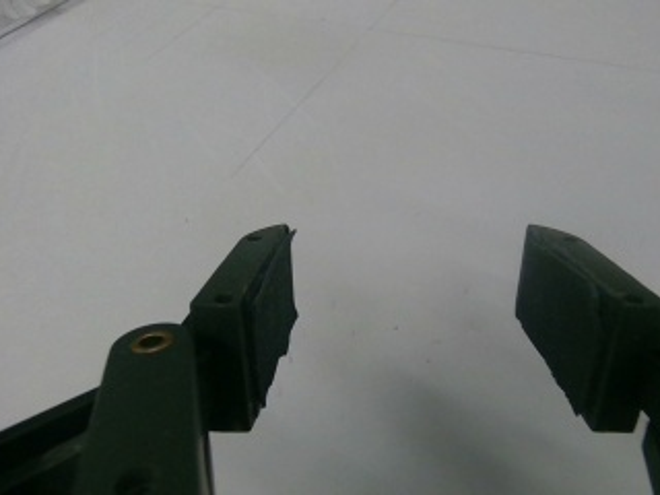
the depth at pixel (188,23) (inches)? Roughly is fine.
Its depth is about 12 in.
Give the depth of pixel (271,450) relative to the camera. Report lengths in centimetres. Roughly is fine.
About 13 cm from the camera.
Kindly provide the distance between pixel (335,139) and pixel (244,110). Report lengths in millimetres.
I'd say 57 mm.
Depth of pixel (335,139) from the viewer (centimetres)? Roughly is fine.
Pixel (335,139) sits about 21 cm away.
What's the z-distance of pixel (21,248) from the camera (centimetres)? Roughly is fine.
Estimated at 20 cm.
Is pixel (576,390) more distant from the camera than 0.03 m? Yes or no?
Yes
